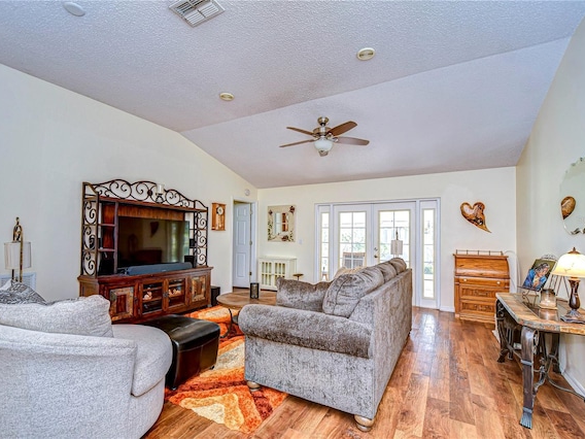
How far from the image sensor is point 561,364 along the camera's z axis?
2794 mm

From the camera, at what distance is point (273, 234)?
6.79 metres

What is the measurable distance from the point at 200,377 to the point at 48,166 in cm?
297

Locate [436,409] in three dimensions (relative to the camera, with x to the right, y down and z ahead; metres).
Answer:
(1.03, 1.37, 2.20)

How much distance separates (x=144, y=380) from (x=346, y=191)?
497cm

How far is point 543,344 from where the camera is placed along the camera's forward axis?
2707 mm

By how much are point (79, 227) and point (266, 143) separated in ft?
9.36

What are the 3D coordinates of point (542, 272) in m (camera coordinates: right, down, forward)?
(2.27, 0.48, 2.82)

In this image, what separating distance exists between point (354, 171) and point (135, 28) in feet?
13.0

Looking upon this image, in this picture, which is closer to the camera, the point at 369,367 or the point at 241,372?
the point at 369,367

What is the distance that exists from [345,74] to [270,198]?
4018 millimetres

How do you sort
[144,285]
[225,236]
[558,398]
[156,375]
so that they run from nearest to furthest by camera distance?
[156,375], [558,398], [144,285], [225,236]

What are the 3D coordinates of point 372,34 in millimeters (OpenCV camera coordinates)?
(653, -1523, 2508)

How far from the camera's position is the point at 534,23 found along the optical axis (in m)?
2.44

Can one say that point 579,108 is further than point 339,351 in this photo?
Yes

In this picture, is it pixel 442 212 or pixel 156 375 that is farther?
pixel 442 212

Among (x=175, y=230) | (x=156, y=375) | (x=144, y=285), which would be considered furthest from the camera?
(x=175, y=230)

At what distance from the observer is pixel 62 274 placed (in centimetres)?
356

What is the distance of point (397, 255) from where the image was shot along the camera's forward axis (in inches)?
210

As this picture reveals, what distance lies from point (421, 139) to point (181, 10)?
134 inches

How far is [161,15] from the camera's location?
7.63 ft

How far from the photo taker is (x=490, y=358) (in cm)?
315

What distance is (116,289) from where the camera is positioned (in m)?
3.71
